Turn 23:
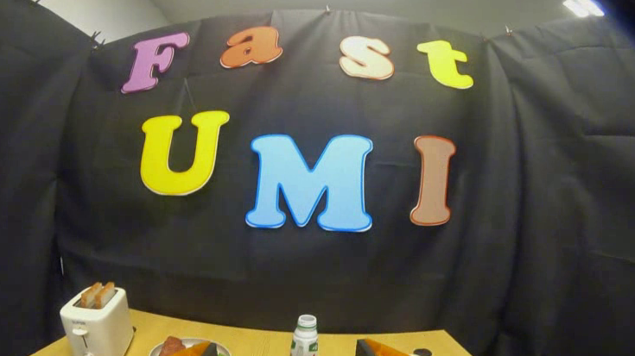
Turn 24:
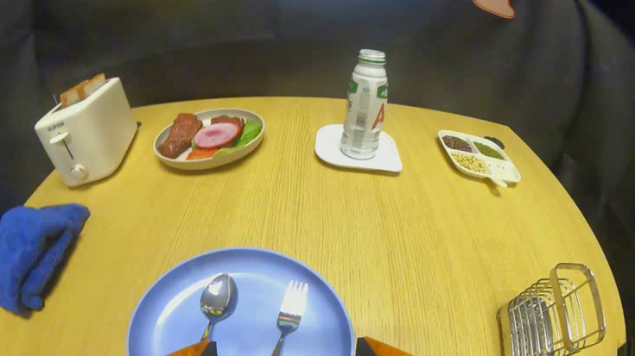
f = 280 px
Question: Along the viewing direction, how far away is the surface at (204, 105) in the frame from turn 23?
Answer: 77.4 cm

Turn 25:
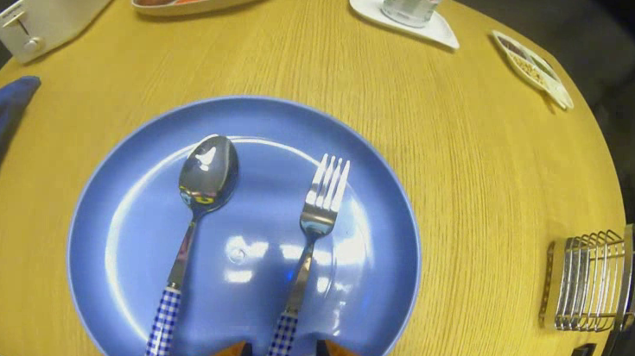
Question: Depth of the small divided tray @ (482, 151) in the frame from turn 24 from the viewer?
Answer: 50.8 cm

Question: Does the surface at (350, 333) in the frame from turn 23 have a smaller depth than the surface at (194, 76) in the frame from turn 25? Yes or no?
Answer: No

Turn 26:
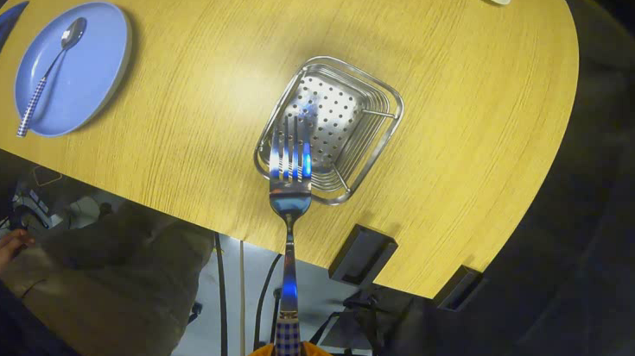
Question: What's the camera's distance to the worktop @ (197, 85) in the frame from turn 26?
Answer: 26.2 cm

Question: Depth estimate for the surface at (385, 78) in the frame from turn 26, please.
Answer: 27.5 cm

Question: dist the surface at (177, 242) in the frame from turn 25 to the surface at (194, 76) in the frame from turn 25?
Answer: 15.6 cm

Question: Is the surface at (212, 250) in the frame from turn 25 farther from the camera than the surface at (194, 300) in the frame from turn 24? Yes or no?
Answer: No

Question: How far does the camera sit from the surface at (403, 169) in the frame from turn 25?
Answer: 19.0 cm

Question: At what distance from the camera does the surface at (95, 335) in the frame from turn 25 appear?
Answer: 9.0 cm

